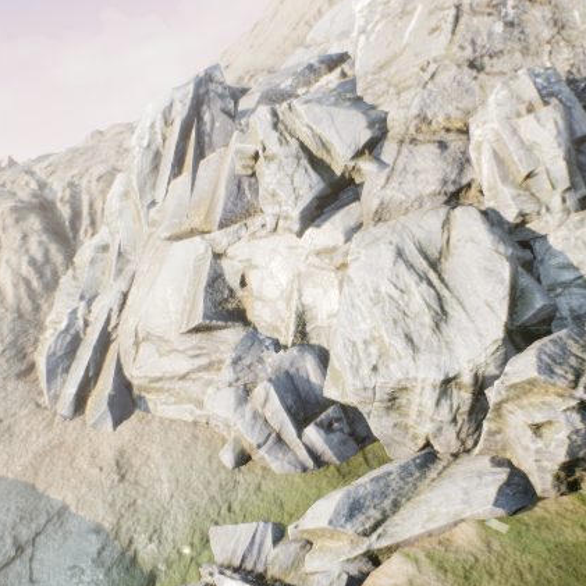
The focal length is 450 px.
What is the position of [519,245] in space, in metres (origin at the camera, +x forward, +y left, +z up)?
(12.77, -6.11, 1.19)

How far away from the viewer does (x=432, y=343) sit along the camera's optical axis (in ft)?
36.0

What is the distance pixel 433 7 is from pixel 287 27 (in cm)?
3662

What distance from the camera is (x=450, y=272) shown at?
12.0 m

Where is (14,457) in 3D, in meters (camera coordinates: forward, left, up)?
(15.27, 10.34, -6.10)

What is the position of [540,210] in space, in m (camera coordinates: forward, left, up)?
(12.01, -6.20, 1.98)

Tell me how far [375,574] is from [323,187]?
11.5m

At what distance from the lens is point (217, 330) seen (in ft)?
52.2

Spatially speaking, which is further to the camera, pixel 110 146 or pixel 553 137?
pixel 110 146

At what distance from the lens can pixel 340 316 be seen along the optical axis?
1290 centimetres

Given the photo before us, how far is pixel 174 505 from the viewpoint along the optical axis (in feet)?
39.4

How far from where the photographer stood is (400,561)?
8.25m

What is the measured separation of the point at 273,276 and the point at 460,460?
27.6 feet

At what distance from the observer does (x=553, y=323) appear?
11499 mm

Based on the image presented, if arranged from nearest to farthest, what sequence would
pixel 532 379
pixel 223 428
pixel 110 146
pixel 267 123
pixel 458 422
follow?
pixel 532 379, pixel 458 422, pixel 223 428, pixel 267 123, pixel 110 146

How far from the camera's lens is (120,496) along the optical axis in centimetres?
1285

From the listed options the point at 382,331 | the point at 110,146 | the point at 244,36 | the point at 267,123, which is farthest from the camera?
the point at 244,36

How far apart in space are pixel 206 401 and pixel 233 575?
19.8ft

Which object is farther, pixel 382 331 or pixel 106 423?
pixel 106 423

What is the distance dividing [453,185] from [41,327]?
19.9m

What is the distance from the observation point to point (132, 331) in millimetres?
17677

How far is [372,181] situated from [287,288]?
14.3 ft
